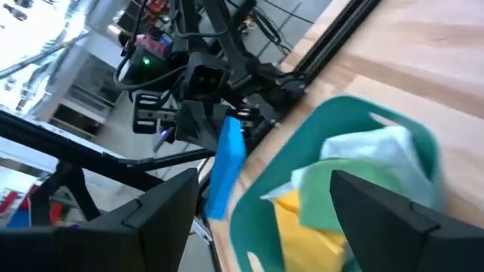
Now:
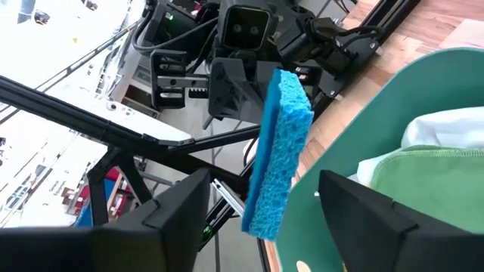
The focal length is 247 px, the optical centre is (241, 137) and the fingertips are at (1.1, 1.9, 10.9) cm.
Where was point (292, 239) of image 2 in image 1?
[243, 235]
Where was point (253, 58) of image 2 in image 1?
[211, 100]
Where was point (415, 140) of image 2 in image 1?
[327, 154]
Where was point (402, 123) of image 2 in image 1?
[319, 143]
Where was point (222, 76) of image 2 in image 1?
[188, 114]
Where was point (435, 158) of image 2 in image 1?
[338, 165]
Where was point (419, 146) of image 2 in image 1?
[329, 158]
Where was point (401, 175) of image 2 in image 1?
[319, 178]
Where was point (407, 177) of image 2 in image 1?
[321, 181]
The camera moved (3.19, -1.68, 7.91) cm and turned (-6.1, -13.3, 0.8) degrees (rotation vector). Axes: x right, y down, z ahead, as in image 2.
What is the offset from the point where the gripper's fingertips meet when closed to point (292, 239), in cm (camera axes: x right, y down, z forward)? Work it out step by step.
In image 1: (243, 235)
Lens distortion: small
With the camera's turn undone = (243, 235) rotated by (6.1, 13.3, -0.8) degrees = (302, 208)
Disparity in y = 208 - 239 = -31 px
Pixels from centre = 208 - 137 = 71 px
Depth = (focal length * move down - pixels from centre * move ahead) / disparity = (247 * (-1.68) - 71 * 7.91) / (-31) = (-414.96 - 561.61) / (-31) = -976.57 / (-31) = 31.5 cm
Right of the camera ≈ 6.5 cm
Down from the camera ≈ 13.2 cm
From the fingertips = (right, down, depth) - fingertips = (6.5, 13.2, 31.5) - (1.1, 1.9, 10.9) = (5.4, 11.3, 20.6) cm
Is that point where the fingertips would close? no
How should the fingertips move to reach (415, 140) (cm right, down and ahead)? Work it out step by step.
In image 1: (327, 154)
Lens distortion: small, but there's too little parallax to triangulate reliably
Estimated depth ≈ 24.2 cm
Right of the camera ≈ 17.2 cm
Down from the camera ≈ 0.3 cm
From the fingertips = (right, down, depth) - fingertips = (17.2, 0.3, 24.2) - (1.1, 1.9, 10.9) = (16.1, -1.6, 13.3) cm
Is that point where the fingertips would close? no
